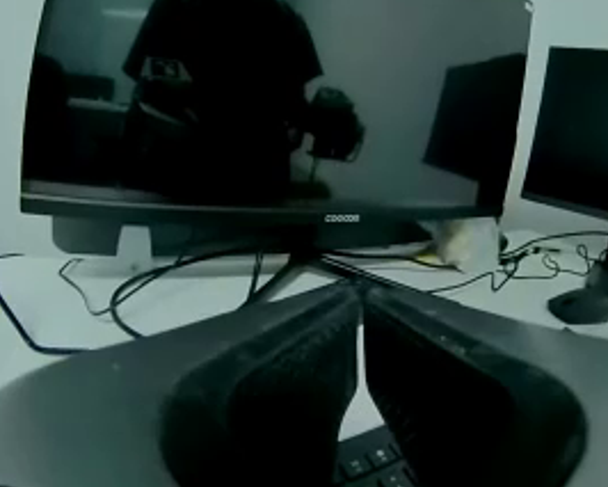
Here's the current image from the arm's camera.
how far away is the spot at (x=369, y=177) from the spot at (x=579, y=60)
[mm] Around 521 millimetres, point to point.
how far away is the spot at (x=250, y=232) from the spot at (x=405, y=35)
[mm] Around 315 millimetres, point to point.
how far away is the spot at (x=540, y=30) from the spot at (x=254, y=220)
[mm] Around 995 millimetres, point to point.
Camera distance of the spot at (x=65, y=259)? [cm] Maybe 39.5 centimetres.
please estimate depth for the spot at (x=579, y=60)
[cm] It's about 46.4 centimetres away.
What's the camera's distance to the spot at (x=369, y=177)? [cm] I'd say 37.8 centimetres.
